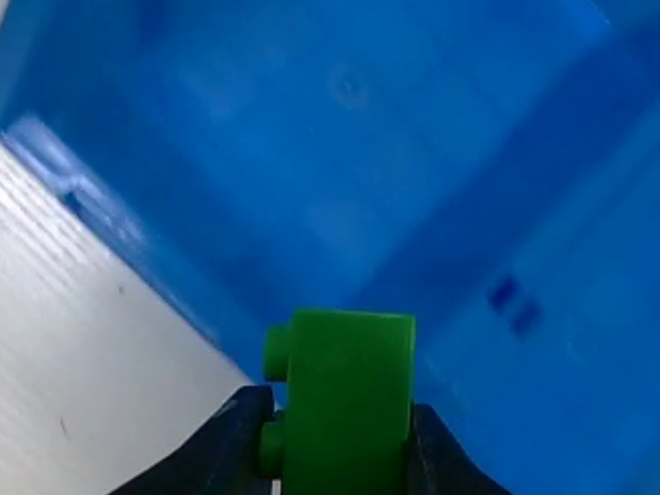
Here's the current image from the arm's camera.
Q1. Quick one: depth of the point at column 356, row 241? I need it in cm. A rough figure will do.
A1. The point at column 356, row 241 has a depth from the camera of 33 cm.

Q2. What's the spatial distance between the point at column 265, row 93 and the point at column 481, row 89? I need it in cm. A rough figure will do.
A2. The estimated distance from the point at column 481, row 89 to the point at column 265, row 93 is 9 cm.

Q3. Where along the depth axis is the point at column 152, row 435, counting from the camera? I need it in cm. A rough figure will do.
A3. The point at column 152, row 435 is at a depth of 31 cm.

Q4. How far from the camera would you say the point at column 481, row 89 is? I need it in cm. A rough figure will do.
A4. In this image, the depth of the point at column 481, row 89 is roughly 34 cm.

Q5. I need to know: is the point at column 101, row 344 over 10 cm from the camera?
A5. yes

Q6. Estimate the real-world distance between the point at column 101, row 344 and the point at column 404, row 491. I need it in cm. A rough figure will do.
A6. A straight line from the point at column 101, row 344 to the point at column 404, row 491 would be 20 cm long.

